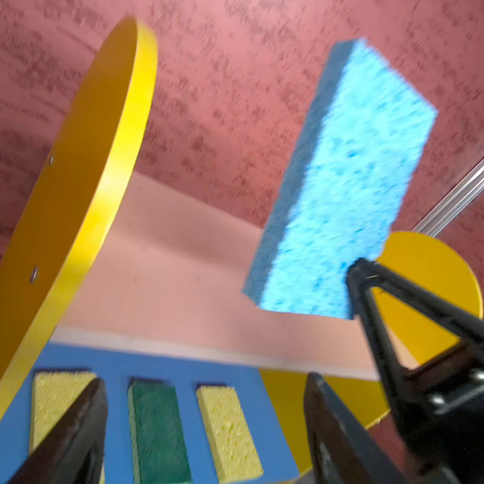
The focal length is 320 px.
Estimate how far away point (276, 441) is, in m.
0.549
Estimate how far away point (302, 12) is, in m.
0.440
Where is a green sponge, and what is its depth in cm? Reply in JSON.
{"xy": [159, 448], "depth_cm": 40.8}
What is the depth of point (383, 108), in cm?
15.8
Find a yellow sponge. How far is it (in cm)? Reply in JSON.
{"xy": [236, 458], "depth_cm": 46.4}
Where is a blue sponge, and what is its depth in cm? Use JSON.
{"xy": [370, 119], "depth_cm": 15.6}
